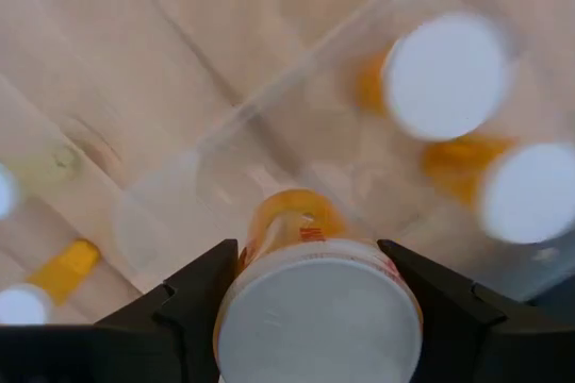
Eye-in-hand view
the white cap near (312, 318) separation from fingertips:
1.5 in
